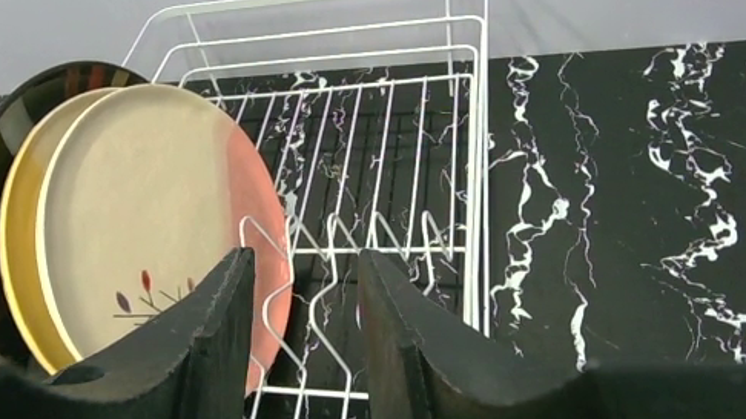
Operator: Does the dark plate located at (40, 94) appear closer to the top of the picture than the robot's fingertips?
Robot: yes
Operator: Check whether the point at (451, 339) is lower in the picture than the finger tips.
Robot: yes
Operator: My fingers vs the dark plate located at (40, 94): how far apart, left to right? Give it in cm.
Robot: 15.2 to the left
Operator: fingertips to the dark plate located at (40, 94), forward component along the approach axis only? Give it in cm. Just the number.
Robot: 18.0
